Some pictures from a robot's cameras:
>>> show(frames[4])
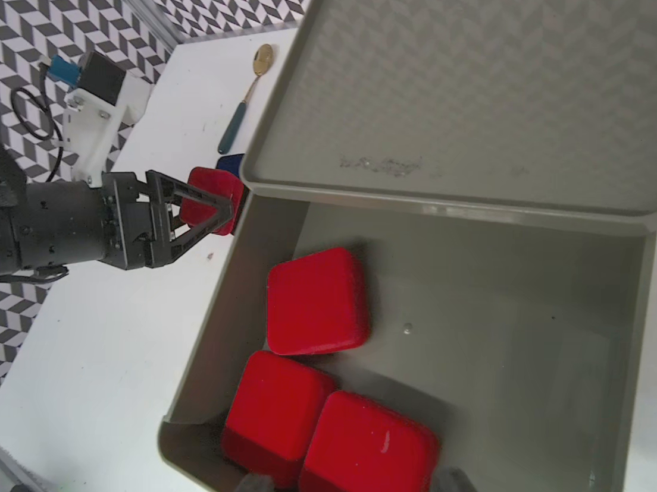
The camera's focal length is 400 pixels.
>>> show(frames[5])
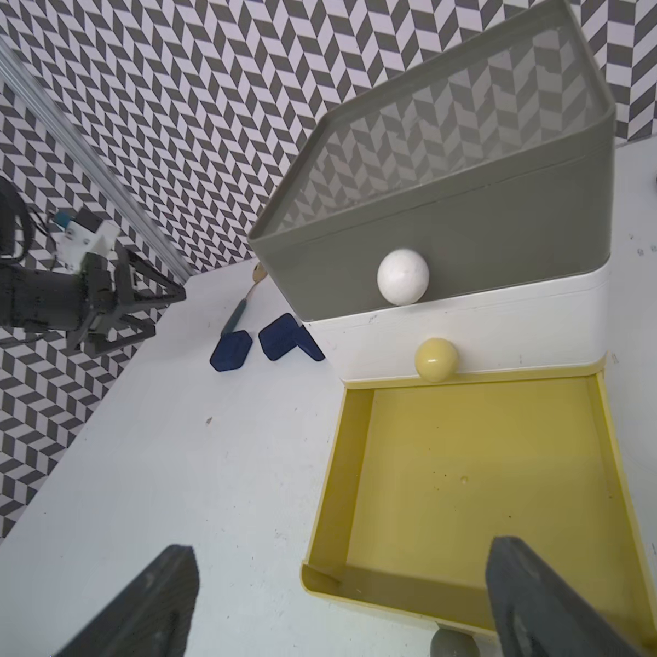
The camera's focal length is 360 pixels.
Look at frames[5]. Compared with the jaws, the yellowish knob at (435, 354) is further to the right in the image.
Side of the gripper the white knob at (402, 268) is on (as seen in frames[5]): right
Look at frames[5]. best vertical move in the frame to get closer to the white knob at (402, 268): up
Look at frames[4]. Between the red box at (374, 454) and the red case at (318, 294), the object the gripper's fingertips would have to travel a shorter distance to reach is the red box.
